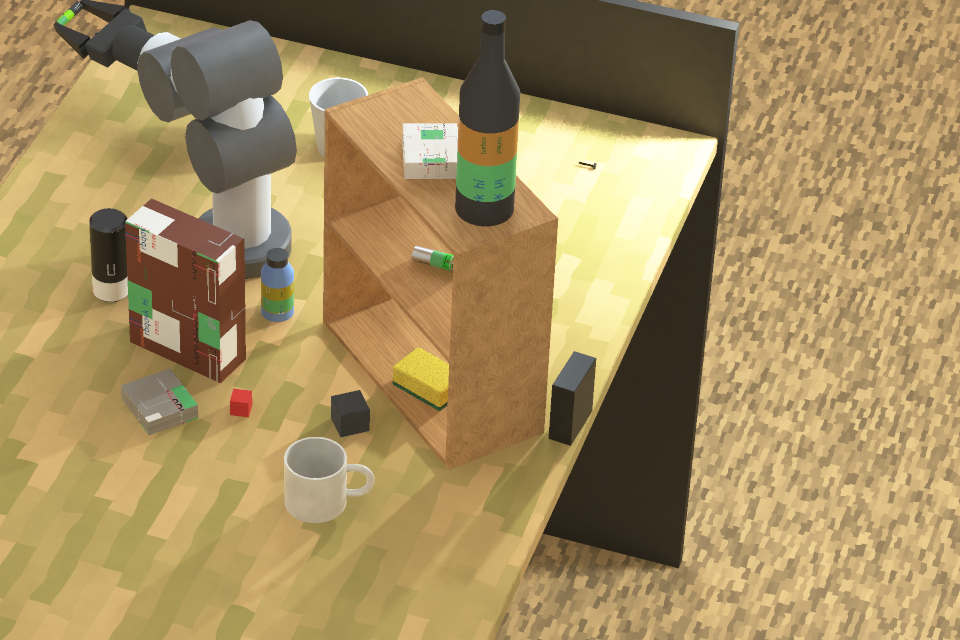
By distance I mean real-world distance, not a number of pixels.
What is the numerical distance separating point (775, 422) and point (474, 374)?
163.7 centimetres

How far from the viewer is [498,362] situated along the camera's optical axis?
4.410 metres

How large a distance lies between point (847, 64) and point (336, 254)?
237.7cm

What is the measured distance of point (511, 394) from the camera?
4.463m

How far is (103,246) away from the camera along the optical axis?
465.1 centimetres

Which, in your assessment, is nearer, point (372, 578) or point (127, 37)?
point (372, 578)

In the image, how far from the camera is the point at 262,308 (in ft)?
15.429

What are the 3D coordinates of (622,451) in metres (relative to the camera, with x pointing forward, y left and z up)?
(5.528, -0.235, -0.217)

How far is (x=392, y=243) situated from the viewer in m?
4.542

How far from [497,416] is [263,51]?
0.611 meters

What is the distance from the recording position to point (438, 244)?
4.544 meters

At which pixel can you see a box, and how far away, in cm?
(430, 150), 435.7 cm

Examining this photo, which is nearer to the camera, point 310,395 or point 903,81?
point 310,395

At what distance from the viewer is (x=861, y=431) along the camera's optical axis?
5932mm

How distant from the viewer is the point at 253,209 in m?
4.727

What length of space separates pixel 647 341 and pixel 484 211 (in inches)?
44.67

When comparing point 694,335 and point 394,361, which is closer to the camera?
point 394,361

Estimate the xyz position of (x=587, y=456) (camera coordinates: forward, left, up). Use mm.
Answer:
(5561, -179, -227)
